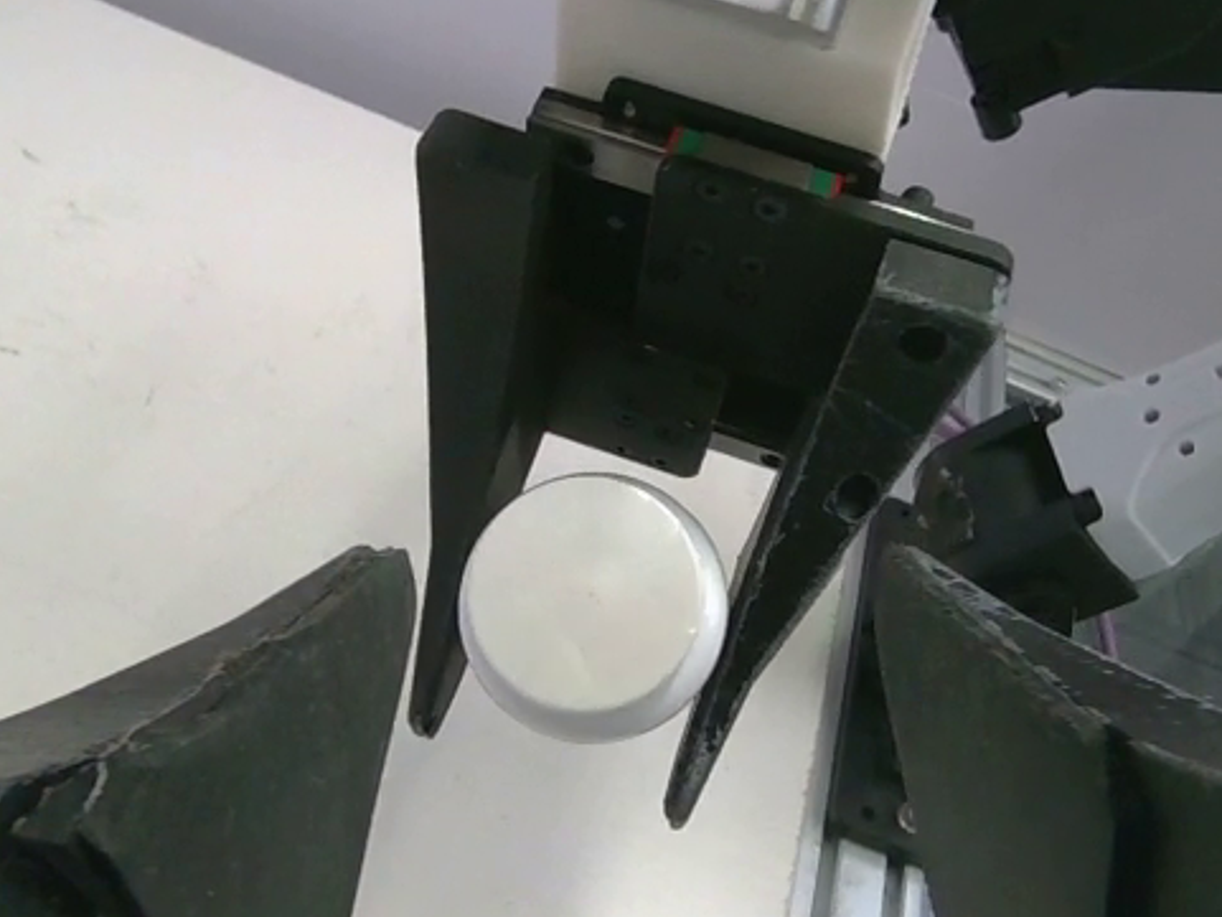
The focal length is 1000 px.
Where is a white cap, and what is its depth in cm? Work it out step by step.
Pixel: (595, 588)
Opposite edges: (461, 608), (725, 608)
Size in the image = 725 - 461 = 264 px
Actual size ≈ 4.4 cm
Depth = focal length · actual size / size in the image = 1000 · 4.4 / 264 = 16.7 cm
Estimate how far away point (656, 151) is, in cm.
17.1
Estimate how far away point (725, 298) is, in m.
0.184
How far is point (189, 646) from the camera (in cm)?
10.1
